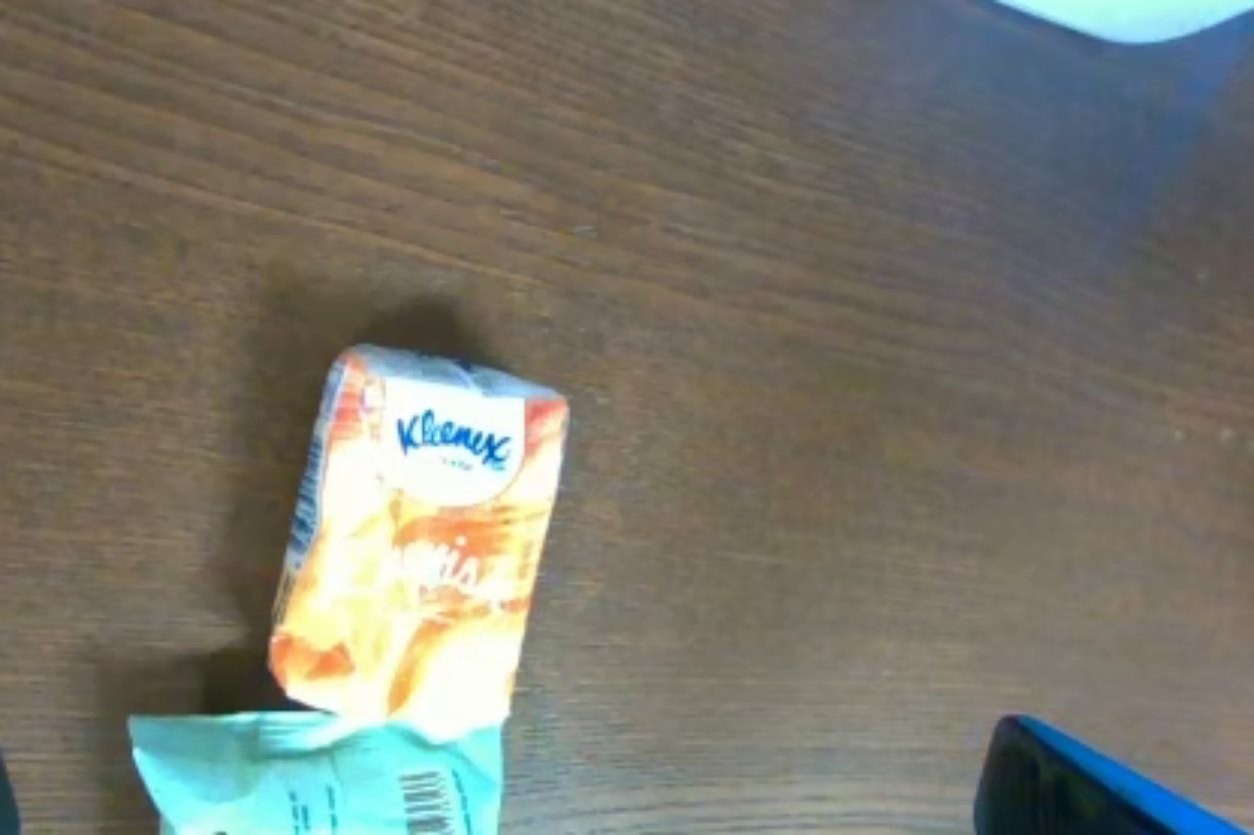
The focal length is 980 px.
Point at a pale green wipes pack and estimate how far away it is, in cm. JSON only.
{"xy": [330, 818], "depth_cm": 20.3}
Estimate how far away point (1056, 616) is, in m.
0.327
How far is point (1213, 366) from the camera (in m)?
0.346
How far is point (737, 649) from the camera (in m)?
0.276
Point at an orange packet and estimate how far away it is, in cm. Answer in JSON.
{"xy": [423, 510], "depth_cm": 20.8}
